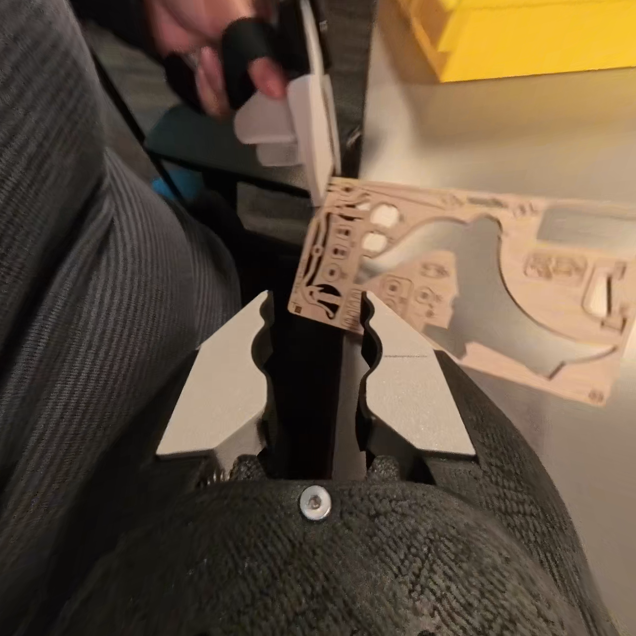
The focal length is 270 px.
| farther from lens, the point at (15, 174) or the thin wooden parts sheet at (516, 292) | The thin wooden parts sheet at (516, 292). |
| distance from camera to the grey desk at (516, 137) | 226 millimeters. |
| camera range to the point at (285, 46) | 143 millimeters. |
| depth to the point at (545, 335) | 167 millimeters. |
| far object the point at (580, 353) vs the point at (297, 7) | The point at (580, 353). |
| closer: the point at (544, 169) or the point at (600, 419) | The point at (600, 419). |
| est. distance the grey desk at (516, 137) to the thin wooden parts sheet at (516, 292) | 183 millimeters. |
